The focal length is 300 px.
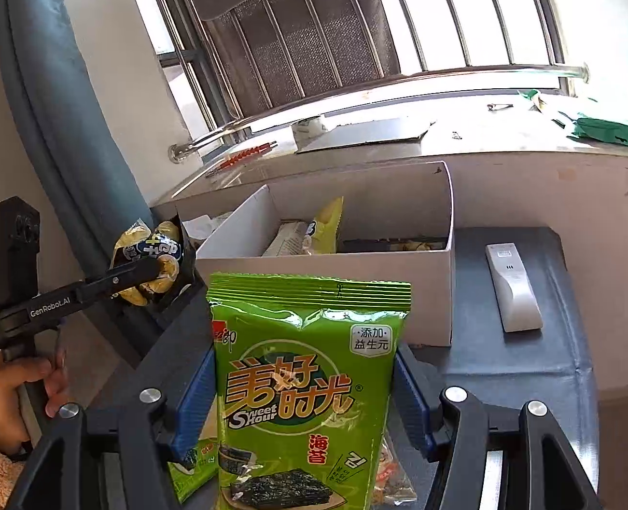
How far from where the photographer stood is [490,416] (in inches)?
2.61

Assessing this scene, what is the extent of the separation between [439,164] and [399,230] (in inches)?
4.80

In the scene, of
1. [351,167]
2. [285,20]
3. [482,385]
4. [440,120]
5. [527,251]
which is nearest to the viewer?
[482,385]

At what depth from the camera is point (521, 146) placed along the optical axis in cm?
33.4

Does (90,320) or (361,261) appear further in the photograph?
(90,320)

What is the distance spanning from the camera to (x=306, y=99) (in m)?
0.829

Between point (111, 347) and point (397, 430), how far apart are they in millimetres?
1050

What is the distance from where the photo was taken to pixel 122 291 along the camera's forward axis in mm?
201

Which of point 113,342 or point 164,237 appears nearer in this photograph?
point 164,237

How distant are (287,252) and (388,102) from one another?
70.9 centimetres

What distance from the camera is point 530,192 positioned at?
0.345 meters

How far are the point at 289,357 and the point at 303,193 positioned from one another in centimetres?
38.4

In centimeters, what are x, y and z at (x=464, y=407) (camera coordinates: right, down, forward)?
(4.2, 4.2, 6.7)

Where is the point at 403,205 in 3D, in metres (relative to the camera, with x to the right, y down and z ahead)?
(0.129, -0.071, 0.409)

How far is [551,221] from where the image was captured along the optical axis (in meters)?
0.350

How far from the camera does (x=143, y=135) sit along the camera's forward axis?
71.5cm

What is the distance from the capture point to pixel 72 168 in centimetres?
50.3

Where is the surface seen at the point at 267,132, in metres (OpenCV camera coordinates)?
(-0.176, -0.471, 1.068)

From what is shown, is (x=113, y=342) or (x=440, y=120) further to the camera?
(x=113, y=342)

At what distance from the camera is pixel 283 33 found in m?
0.711

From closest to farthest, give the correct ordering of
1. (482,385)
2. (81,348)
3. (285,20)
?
(482,385) < (285,20) < (81,348)

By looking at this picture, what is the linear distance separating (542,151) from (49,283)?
135.2 cm

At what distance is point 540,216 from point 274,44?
0.845 metres
